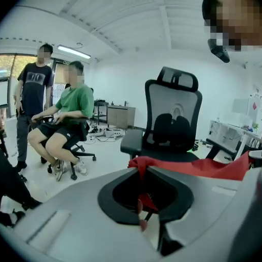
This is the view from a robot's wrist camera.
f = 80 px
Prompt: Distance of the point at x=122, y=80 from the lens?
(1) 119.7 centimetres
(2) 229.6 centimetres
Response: 2

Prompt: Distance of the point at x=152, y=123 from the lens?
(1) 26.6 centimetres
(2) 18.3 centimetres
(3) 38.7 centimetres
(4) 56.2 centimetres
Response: 4

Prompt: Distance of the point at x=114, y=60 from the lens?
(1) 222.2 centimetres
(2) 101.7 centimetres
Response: 1

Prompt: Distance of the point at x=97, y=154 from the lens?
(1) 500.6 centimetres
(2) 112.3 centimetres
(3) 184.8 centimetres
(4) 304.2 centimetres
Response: 2

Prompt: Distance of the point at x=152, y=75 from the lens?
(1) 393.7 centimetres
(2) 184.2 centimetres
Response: 2

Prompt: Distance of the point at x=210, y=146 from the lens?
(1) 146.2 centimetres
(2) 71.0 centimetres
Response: 1

